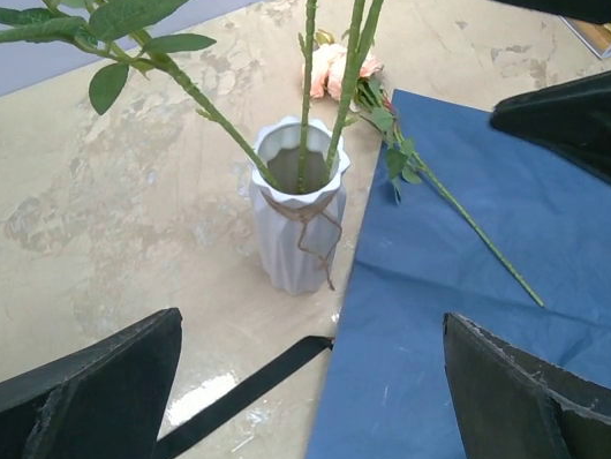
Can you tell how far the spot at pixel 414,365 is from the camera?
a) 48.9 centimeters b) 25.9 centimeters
a)
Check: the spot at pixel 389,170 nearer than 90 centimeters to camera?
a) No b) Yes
b)
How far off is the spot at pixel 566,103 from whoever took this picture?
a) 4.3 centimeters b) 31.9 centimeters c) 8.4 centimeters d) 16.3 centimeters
d)
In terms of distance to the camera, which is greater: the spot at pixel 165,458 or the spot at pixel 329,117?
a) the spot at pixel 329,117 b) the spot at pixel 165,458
a)
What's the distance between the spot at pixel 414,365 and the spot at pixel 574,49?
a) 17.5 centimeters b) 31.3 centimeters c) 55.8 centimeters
c)
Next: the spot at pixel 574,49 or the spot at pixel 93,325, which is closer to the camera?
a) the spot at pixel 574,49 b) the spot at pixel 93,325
b)
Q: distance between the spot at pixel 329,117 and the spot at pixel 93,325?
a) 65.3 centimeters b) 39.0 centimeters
b)
